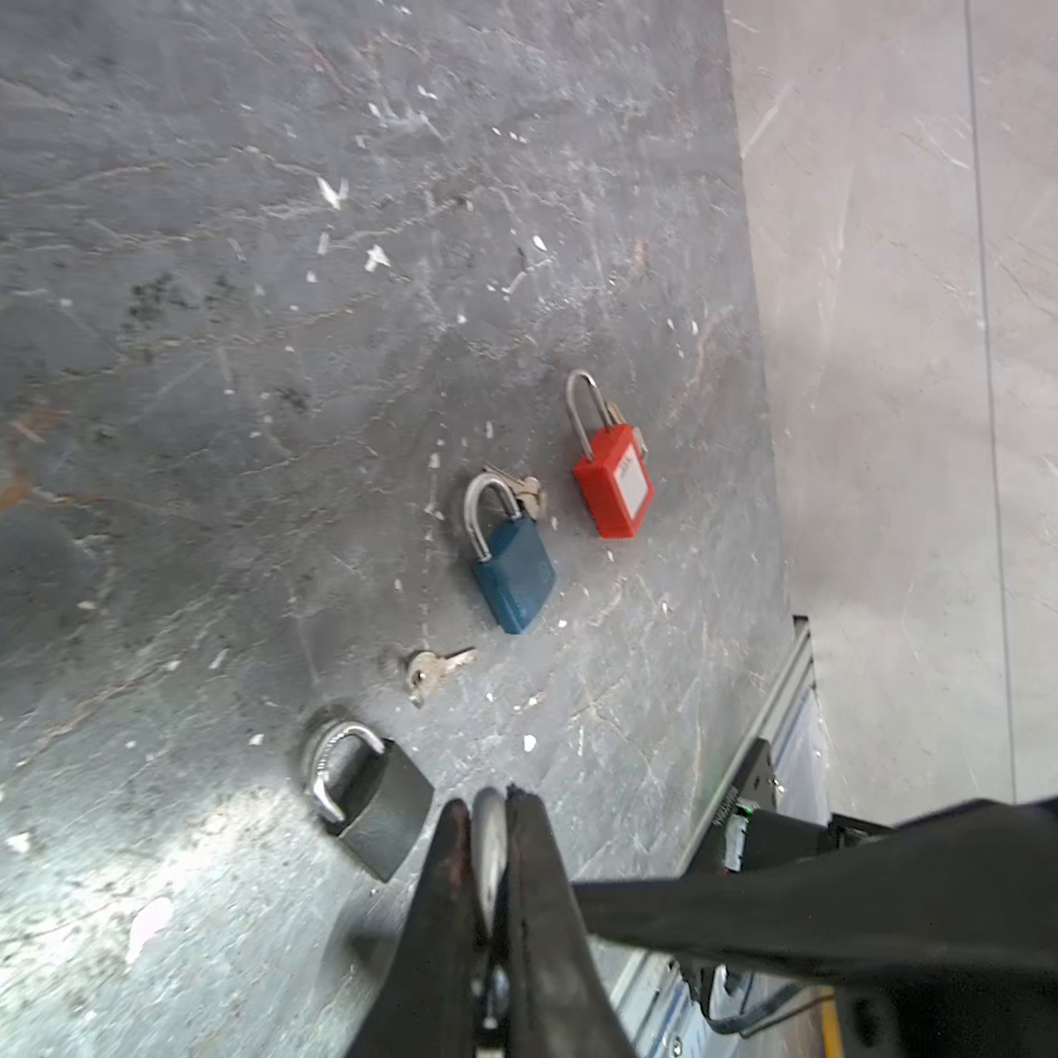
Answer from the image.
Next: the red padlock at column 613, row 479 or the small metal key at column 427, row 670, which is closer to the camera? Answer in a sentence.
When the red padlock at column 613, row 479 and the small metal key at column 427, row 670 are compared by distance to the camera, the closer is the small metal key.

